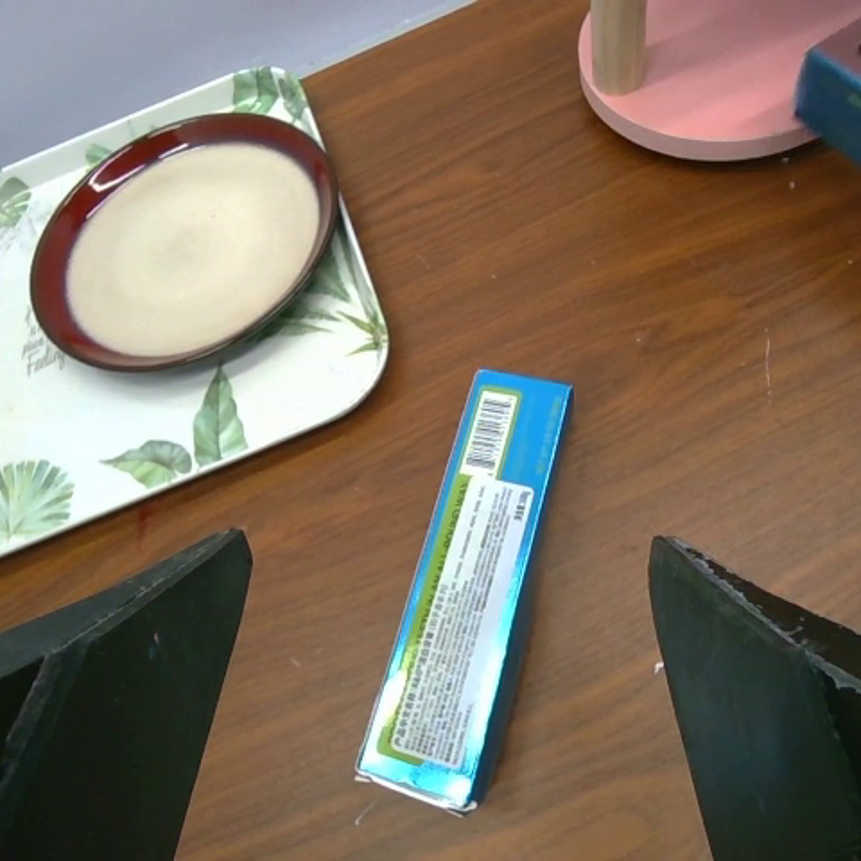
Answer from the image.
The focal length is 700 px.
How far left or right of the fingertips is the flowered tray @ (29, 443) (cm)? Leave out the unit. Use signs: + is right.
-26.3
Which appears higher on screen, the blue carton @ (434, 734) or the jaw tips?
the jaw tips
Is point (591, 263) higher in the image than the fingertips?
yes
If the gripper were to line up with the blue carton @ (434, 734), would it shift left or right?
left
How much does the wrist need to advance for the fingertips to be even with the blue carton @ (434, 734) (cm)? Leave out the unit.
1.6
